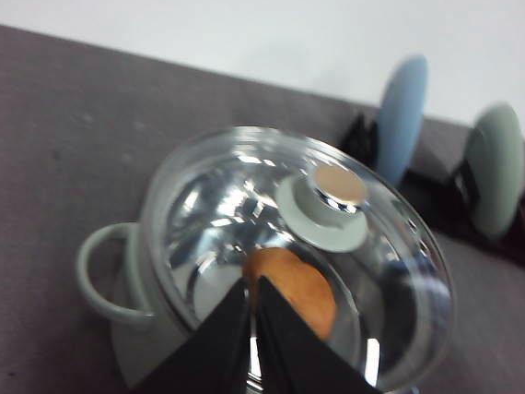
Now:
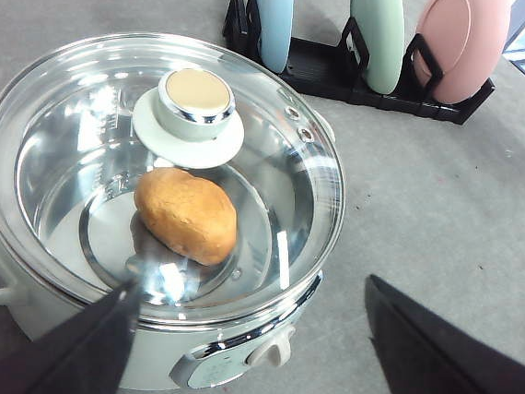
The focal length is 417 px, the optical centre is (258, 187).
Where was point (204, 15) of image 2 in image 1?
[323, 133]
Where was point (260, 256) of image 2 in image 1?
hidden
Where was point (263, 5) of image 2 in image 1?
[385, 134]
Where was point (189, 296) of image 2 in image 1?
hidden
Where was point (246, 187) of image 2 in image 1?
[341, 288]
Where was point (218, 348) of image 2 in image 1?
out of view
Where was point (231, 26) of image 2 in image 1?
[348, 146]
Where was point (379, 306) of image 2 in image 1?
on the gripper
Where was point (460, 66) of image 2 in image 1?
out of view
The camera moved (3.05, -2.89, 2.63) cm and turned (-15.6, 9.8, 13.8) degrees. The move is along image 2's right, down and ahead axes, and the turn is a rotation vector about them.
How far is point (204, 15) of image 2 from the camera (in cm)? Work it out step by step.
In image 1: (323, 133)
Lens distortion: small
With the camera's turn undone = (323, 133) rotated by (15.6, -9.8, -13.8) degrees = (224, 6)
Disparity in x = 224 - 204 = 20 px
Pixels from centre = 224 - 258 = -34 px
Depth = (focal length · move right - pixels from centre · move ahead) / disparity = (417 · 3.05 - (-34) · 2.63) / 20 = (1271.85 - (-89.42)) / 20 = 1361.27 / 20 = 68.1 cm
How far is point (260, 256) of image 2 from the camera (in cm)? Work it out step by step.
In image 1: hidden, so can't triangulate
Depth ≈ 37.6 cm
